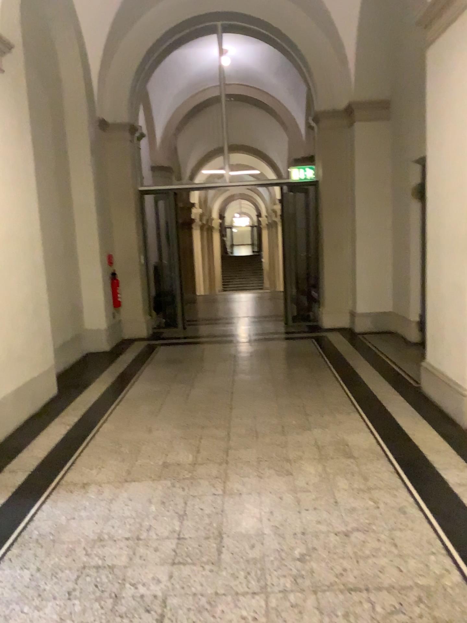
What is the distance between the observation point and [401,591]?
2.04m

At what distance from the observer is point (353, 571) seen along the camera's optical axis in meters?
2.17

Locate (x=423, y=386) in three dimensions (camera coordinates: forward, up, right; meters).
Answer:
(4.30, -0.64, 1.58)

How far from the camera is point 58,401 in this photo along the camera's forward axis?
15.1 ft

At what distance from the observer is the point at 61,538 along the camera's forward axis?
2.51 m

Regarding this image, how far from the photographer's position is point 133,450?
350 centimetres

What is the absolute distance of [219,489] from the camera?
115 inches

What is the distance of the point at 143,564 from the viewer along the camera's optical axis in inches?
89.6

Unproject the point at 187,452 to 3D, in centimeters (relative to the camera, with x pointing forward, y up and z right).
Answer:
(343, -95, -31)

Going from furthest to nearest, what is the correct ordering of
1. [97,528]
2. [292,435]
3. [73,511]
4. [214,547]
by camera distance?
[292,435] → [73,511] → [97,528] → [214,547]

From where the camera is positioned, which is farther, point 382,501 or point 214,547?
point 382,501

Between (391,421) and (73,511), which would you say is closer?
(73,511)

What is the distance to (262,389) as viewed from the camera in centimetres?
472

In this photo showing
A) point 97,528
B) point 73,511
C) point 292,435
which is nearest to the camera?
point 97,528

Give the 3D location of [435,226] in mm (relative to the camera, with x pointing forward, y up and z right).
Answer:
(4023, 650, 1567)

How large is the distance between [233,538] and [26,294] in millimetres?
2927

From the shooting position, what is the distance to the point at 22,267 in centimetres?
438

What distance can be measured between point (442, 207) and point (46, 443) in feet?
11.2

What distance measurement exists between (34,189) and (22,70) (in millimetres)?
988

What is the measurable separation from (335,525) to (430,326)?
2199 mm

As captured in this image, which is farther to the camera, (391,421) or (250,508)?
(391,421)

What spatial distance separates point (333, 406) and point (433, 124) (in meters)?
2.34

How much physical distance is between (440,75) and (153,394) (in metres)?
3.48
